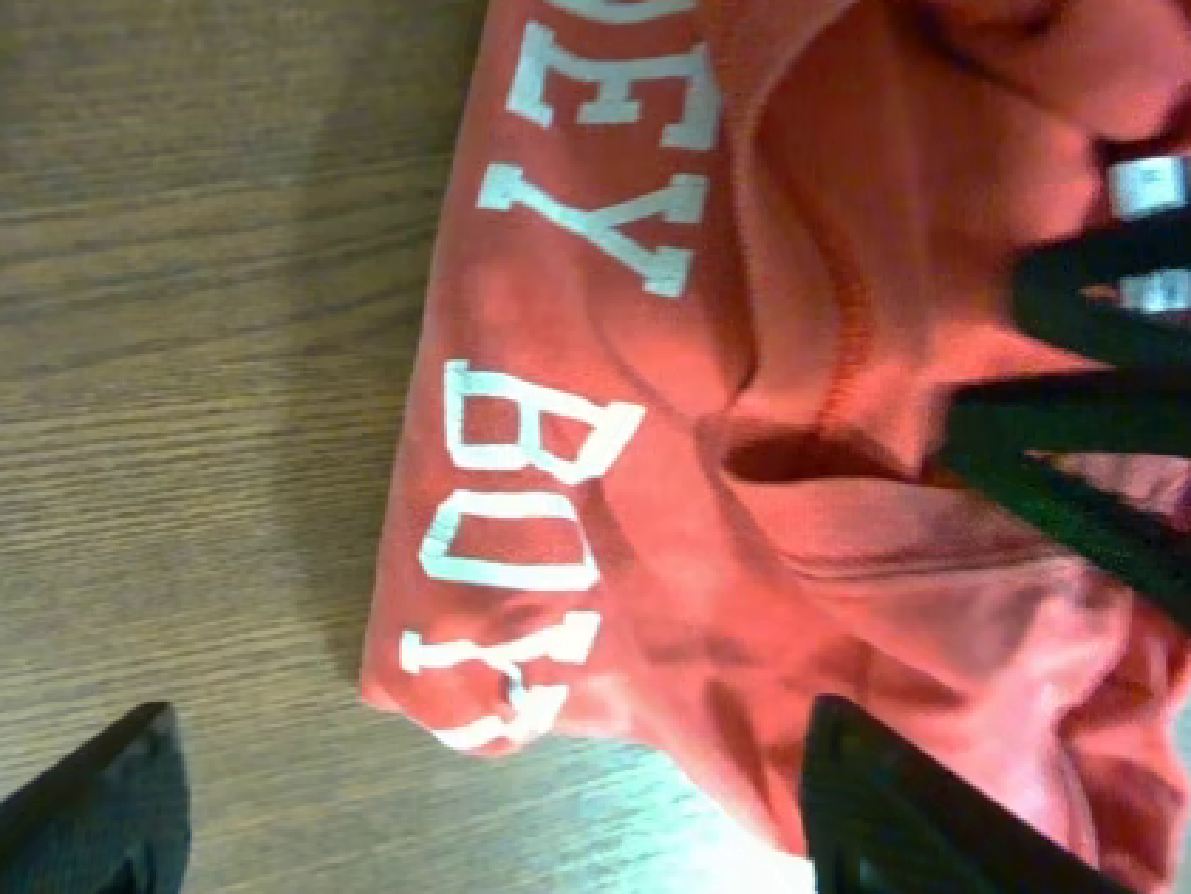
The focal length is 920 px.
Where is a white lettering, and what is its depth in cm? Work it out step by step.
Pixel: (471, 504)
Edges: (508, 586), (511, 493)
Size in the image = √((511 - 508)² + (586 - 493)²) = 93 px
Real size ≈ 1.6 cm
Depth = focal length · real size / size in the image = 920 · 1.6 / 93 = 15.8 cm
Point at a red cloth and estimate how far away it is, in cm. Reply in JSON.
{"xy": [683, 553], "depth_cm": 17.7}
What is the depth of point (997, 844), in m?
0.06
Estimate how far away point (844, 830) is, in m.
0.08
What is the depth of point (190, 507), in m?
0.18
